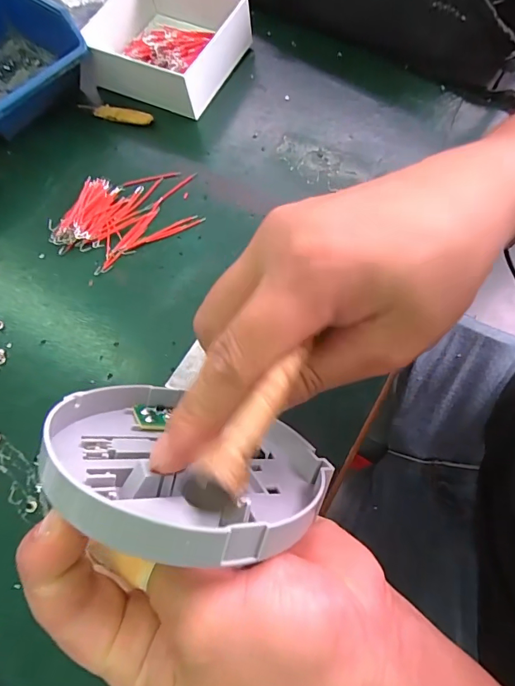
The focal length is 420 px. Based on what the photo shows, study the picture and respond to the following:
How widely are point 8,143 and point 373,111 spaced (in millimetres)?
308

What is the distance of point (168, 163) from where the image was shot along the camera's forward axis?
1.124 ft

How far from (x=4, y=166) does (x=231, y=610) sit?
0.38 metres

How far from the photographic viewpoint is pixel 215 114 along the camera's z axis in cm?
36.0

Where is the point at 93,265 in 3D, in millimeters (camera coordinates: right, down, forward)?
(-118, -56, 311)

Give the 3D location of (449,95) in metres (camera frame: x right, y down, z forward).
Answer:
(0.166, -0.213, 0.349)

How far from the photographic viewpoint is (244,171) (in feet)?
1.10

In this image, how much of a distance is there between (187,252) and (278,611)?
0.24m

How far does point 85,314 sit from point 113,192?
0.10 m

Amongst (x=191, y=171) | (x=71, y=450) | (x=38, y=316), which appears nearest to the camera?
(x=71, y=450)

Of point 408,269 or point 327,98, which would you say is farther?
point 327,98

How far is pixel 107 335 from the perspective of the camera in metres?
0.29

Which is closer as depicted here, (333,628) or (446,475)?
(333,628)

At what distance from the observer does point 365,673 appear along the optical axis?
0.12 m

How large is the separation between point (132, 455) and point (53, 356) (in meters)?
0.15

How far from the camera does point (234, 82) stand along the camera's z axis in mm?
377

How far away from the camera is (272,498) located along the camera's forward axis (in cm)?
16.1

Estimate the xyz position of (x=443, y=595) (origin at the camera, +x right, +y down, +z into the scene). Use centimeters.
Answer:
(14.5, 19.7, 31.8)

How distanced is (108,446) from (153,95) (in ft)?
1.04

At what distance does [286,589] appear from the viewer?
0.13 metres

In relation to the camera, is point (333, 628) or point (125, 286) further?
point (125, 286)

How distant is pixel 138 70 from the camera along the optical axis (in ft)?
1.11

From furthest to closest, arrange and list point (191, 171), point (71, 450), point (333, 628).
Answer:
1. point (191, 171)
2. point (71, 450)
3. point (333, 628)
